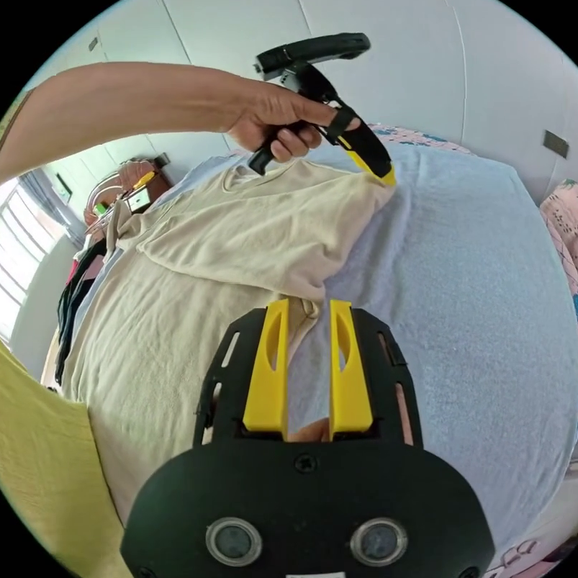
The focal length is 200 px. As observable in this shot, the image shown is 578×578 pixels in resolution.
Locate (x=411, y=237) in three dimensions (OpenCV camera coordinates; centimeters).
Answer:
(14.8, -6.7, 21.3)

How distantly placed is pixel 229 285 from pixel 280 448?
224mm

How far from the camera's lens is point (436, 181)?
0.877ft

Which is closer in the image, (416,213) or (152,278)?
(416,213)

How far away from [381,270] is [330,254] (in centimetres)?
5.8

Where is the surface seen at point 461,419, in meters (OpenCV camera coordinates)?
(0.136, 0.101, 0.098)

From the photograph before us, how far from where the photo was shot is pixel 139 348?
0.819 ft

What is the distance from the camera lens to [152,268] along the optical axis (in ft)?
1.179

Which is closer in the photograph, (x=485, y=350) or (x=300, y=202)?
(x=485, y=350)

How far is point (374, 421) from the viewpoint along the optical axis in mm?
53

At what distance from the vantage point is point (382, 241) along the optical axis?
0.726 feet

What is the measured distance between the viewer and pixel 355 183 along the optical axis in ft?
0.848

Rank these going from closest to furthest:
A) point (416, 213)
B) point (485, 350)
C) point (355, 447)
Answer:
point (355, 447)
point (485, 350)
point (416, 213)

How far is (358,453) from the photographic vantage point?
40mm

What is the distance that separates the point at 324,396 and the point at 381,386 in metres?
0.102

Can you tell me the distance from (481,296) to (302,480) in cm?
22.7

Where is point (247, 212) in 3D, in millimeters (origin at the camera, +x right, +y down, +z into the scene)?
(-72, -132, 333)

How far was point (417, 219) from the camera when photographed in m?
0.227

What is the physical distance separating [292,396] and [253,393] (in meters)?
0.109

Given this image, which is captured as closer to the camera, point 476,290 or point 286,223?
point 476,290

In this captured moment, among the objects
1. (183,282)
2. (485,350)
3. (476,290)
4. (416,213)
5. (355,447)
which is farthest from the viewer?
(183,282)

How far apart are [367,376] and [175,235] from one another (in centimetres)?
42.7

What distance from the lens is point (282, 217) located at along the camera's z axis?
0.935ft
